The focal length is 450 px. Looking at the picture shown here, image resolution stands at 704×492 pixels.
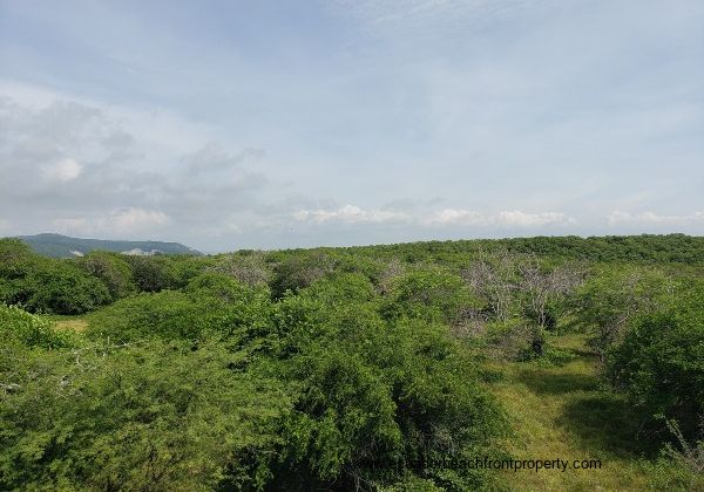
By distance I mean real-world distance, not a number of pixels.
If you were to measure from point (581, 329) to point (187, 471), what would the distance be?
874 inches

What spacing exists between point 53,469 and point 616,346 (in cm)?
1890

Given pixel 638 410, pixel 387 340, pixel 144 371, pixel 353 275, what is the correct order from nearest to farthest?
pixel 144 371
pixel 387 340
pixel 638 410
pixel 353 275

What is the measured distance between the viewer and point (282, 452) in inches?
420

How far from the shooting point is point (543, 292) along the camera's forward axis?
3139cm

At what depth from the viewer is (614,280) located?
22.7 metres

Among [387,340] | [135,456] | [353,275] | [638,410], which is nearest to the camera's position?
[135,456]

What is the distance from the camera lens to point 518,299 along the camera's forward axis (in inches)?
1281

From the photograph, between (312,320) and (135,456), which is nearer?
(135,456)

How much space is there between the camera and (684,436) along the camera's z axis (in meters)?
15.3

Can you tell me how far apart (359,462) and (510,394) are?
11931 millimetres

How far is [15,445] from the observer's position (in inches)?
328

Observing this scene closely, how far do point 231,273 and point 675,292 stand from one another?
34.6 m

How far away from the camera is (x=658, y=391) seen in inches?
592

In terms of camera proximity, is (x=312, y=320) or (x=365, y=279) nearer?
(x=312, y=320)

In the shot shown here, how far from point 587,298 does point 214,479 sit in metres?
20.1

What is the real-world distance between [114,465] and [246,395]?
11.1 feet

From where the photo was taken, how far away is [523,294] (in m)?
32.7

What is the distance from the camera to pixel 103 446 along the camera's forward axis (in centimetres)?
838

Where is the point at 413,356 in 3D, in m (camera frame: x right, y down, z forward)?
(1.72, 3.09, 12.63)

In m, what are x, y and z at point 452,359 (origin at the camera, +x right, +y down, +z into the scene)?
(2.96, 3.34, 13.39)

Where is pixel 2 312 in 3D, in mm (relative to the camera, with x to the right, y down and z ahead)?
(-13416, 2548, 17422)

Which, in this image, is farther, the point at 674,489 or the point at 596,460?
the point at 596,460
